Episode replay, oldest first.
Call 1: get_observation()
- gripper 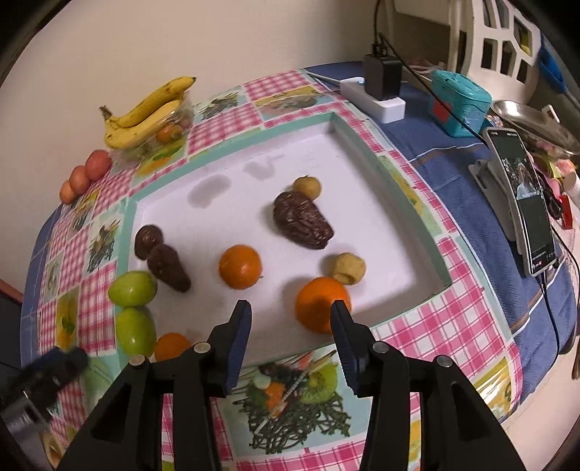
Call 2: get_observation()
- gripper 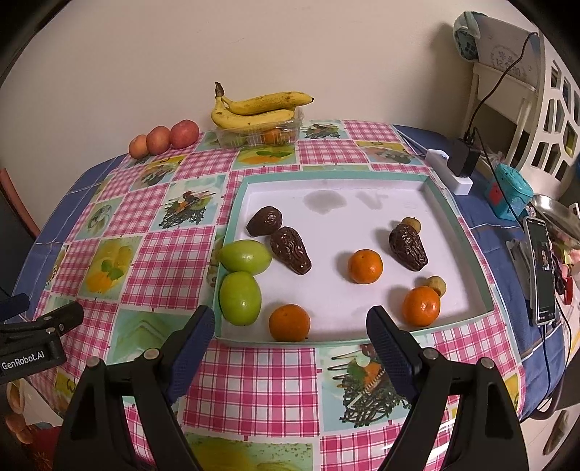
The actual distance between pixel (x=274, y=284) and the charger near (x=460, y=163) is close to 36.9cm.
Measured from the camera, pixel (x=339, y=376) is 16.9cm away.
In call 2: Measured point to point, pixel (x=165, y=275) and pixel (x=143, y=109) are 55.3cm apart.
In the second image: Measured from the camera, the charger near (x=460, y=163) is 28.1cm away.
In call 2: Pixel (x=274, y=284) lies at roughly 23.0cm from the camera.
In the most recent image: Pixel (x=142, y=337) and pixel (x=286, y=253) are 19.1cm apart.
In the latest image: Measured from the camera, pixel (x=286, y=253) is 22.7cm away.
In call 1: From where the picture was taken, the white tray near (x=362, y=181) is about 20.8cm away.
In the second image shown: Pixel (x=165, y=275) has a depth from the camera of 24.8cm.
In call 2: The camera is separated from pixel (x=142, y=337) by 19.6cm.
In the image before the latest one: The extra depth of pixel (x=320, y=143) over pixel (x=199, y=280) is 4.9cm.
